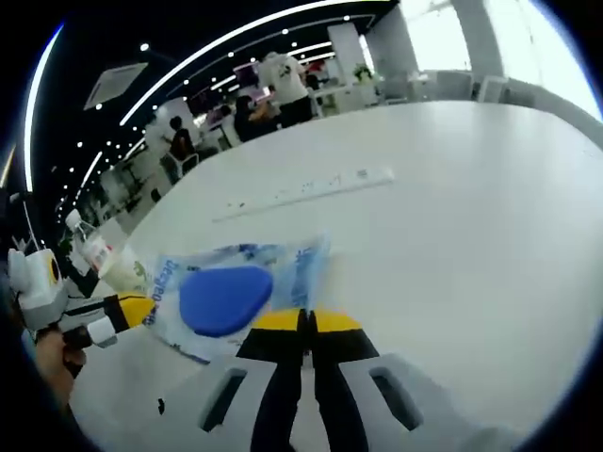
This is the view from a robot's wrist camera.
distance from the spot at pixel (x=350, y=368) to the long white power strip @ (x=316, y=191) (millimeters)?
Approximately 238 millimeters.
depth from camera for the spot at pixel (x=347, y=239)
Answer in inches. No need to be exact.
7 inches.
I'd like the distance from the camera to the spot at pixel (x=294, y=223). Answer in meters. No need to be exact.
Around 0.23 meters.
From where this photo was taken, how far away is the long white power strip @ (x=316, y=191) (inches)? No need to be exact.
It's 11 inches away.
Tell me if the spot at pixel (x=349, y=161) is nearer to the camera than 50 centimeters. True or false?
True.
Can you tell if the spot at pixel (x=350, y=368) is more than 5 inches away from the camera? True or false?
False.
